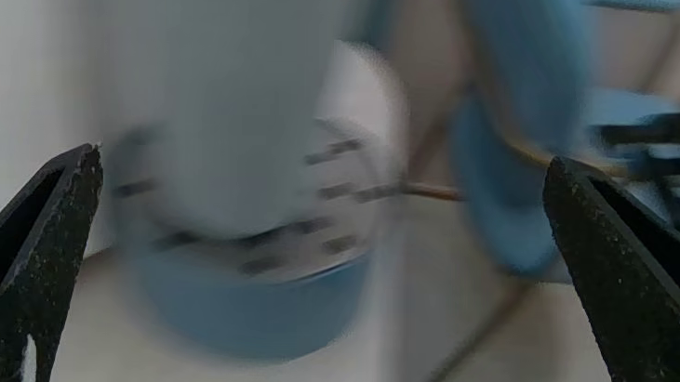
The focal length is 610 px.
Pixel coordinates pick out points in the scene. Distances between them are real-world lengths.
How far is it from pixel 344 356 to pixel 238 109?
11.8 cm

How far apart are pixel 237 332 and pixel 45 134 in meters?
0.103

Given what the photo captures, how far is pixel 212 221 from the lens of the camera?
22.4cm

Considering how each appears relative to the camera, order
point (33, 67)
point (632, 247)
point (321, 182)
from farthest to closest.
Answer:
1. point (321, 182)
2. point (33, 67)
3. point (632, 247)

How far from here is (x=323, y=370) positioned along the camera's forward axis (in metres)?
0.245

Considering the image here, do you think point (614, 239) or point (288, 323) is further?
point (288, 323)

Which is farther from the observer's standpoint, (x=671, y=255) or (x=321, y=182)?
(x=321, y=182)

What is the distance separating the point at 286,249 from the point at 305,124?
0.160ft

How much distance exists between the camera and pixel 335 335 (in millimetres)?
254

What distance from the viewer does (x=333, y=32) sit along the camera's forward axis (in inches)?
7.67

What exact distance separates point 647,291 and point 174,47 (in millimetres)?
140

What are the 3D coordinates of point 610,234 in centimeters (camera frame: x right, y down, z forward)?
(4.3, 0.7, 10.3)

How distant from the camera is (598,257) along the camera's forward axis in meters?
0.106

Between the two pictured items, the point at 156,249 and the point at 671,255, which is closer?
the point at 671,255

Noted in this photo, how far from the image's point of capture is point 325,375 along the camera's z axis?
24.4 centimetres

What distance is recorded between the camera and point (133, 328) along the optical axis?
24.7cm

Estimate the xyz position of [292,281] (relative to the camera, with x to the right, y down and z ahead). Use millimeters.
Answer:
(-18, 33, 219)

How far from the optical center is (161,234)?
224mm

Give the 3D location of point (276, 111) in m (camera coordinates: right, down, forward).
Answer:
(-0.021, -0.026, 0.198)

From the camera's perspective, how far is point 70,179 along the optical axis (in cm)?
10.7

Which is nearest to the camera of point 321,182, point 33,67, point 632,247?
point 632,247

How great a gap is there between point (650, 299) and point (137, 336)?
0.205 m
